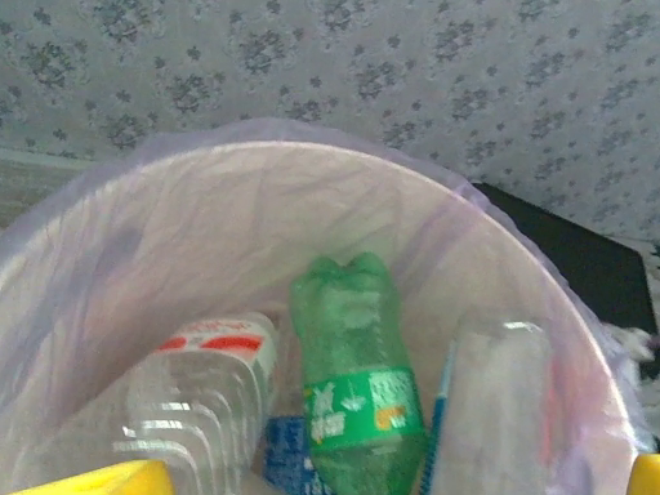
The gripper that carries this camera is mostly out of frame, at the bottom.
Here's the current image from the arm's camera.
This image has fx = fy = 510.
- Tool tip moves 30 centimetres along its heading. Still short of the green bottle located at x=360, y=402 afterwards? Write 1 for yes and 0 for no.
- 0
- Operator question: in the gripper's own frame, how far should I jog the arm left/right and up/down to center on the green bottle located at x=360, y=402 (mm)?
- It's 17 millimetres left and 80 millimetres down.
